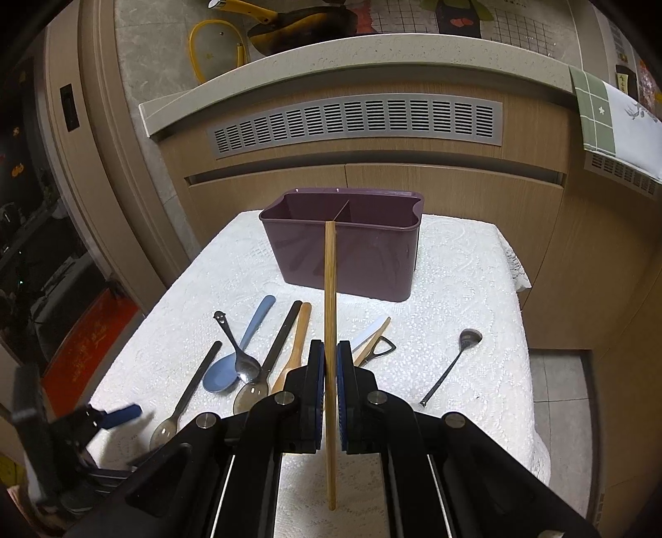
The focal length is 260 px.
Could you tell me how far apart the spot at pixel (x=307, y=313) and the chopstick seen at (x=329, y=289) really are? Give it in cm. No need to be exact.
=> roughly 19 cm
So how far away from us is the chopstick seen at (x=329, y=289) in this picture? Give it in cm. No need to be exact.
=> That's 12 cm.
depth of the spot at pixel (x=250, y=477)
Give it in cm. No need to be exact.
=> Somewhere near 5 cm.
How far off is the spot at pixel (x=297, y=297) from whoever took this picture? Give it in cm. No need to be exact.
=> It's roughly 34 cm from the lens.
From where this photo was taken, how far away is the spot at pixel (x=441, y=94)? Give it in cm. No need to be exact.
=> Its depth is about 30 cm.
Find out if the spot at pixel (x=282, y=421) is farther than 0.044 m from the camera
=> Yes.
